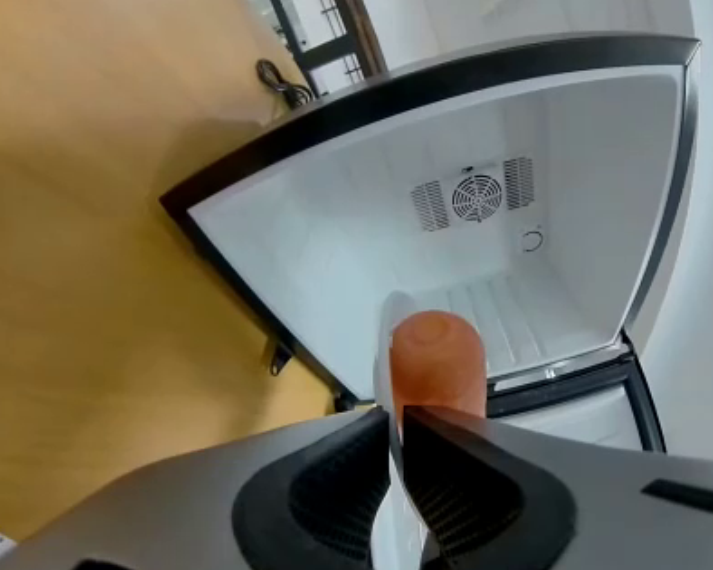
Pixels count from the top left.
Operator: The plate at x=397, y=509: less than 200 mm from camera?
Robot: No.
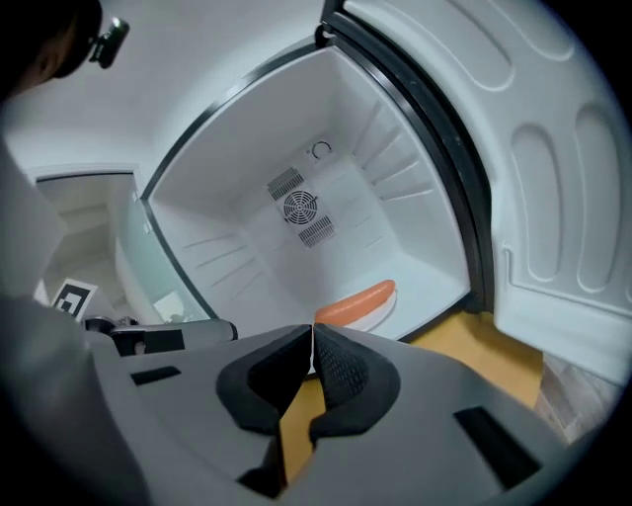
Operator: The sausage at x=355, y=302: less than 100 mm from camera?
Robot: No.
